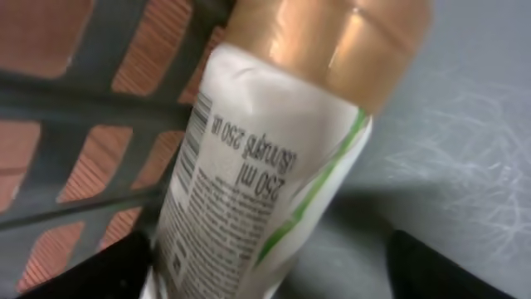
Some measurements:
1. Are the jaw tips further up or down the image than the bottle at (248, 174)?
down
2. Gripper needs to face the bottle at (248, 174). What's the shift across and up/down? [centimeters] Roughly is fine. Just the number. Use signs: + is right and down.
[0, -4]
